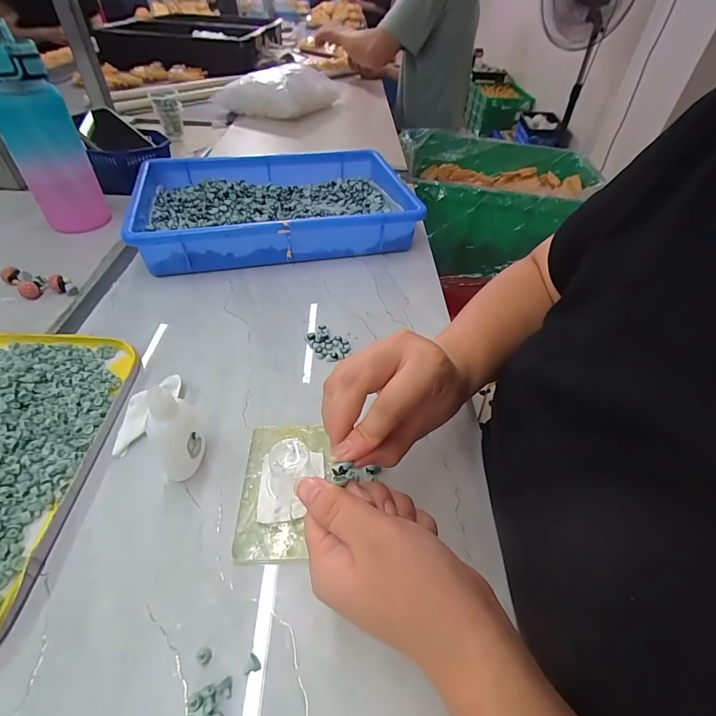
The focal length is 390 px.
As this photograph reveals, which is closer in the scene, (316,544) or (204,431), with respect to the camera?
(316,544)

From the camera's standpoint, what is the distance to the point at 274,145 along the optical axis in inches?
37.32

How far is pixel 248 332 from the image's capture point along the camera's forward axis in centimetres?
42.1

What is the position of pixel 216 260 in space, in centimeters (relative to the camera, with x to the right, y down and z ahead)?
(-17.5, -12.1, 48.6)

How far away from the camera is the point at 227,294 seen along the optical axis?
469 mm

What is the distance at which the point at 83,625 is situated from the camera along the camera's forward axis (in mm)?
233

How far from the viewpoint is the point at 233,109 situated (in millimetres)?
1022

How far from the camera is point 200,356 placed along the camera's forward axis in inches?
15.49

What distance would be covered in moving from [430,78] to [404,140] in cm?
43.3

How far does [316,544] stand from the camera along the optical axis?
20.1cm

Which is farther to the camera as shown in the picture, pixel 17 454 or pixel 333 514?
pixel 17 454

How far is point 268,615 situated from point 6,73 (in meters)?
0.592

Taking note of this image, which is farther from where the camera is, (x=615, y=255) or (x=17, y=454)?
(x=17, y=454)

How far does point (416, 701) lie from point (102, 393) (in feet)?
1.068

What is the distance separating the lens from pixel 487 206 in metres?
0.928

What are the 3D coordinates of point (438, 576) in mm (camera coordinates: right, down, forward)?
(36, 98, 176)

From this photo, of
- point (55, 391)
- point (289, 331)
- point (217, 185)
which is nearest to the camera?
point (55, 391)

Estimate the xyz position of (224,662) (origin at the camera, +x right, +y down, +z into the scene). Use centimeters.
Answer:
(-7.6, 17.3, 22.3)

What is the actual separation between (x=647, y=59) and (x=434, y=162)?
4.882 ft

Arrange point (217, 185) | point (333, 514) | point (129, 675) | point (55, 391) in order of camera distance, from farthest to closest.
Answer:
point (217, 185) > point (55, 391) > point (129, 675) > point (333, 514)

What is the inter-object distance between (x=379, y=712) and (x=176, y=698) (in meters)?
0.110

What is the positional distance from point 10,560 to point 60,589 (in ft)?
0.125

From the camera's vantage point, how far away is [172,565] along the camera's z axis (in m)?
0.258
